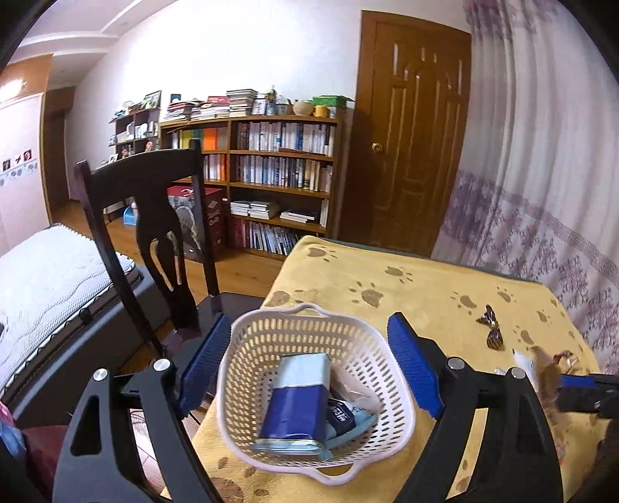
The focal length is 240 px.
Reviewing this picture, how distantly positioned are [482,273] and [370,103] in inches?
55.96

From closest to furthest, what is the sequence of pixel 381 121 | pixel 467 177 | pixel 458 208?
pixel 467 177, pixel 458 208, pixel 381 121

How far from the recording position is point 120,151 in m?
2.031

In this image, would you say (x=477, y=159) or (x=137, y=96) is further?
(x=137, y=96)

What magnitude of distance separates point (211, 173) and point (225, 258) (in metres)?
0.711

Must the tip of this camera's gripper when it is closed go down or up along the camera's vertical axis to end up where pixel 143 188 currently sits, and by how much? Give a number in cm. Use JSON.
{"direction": "up", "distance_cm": 19.4}

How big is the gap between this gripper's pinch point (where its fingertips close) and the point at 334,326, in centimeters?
13.8

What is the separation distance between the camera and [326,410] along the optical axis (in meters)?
0.174

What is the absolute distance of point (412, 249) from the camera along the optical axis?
1.776 metres

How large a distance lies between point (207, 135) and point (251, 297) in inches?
60.12

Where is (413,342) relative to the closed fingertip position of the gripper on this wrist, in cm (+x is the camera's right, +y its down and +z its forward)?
(4.4, 0.2, -4.3)

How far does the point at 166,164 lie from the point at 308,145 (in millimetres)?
1161

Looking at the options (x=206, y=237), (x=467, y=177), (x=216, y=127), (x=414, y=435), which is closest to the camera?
(x=414, y=435)

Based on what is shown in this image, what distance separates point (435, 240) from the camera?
1.687m

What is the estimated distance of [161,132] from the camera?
5.449 ft

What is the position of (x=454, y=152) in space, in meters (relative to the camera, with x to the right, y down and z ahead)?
(1.062, -0.731, 1.369)

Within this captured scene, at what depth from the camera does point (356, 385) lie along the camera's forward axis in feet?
0.691

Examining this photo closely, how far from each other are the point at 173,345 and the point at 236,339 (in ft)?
1.772

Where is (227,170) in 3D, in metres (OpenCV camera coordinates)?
(-0.613, -0.637, 1.680)

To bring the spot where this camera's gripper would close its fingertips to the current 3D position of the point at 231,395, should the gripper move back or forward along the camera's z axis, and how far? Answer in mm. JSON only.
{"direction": "forward", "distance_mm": 35}

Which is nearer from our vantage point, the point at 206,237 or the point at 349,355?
the point at 349,355

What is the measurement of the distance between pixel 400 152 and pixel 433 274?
133.3cm

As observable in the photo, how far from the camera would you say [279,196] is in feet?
6.018

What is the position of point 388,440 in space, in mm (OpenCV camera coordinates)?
(70, 163, 151)

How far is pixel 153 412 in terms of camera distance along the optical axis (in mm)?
48

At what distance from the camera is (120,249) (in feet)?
5.855

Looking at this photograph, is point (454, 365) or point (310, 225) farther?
point (310, 225)
